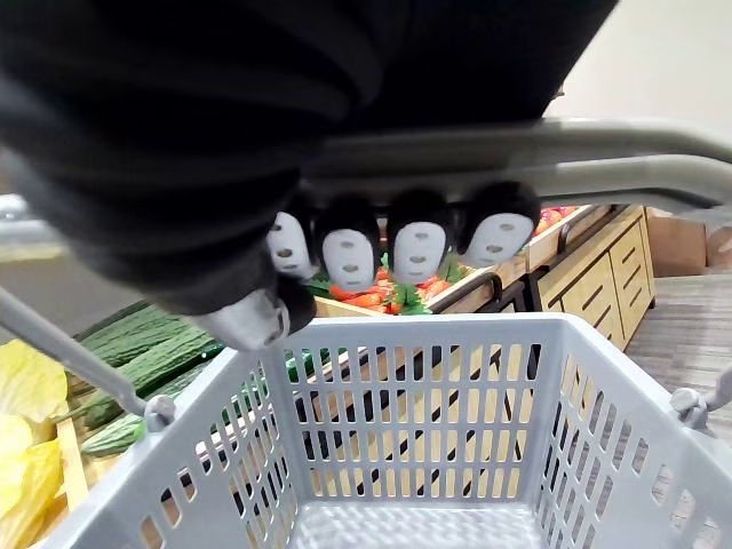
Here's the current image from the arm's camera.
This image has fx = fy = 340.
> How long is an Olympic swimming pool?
50 metres
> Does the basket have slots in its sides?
Yes, many slots.
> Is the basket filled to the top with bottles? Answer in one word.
No
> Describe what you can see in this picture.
A black robotic hand with white finger pads is above a grey plastic shopping basket with slotted sides. Behind it are wooden produce displays holding green vegetables, yellowish leafy vegetables and some red and orange produce. A wooden cabinet and a grey floor can be seen on the right.
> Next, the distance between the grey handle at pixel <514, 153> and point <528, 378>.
~267 mm.
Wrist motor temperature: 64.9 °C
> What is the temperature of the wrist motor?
The wrist motor temperature is 64.9 °C.
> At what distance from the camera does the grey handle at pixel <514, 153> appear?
~70 mm.
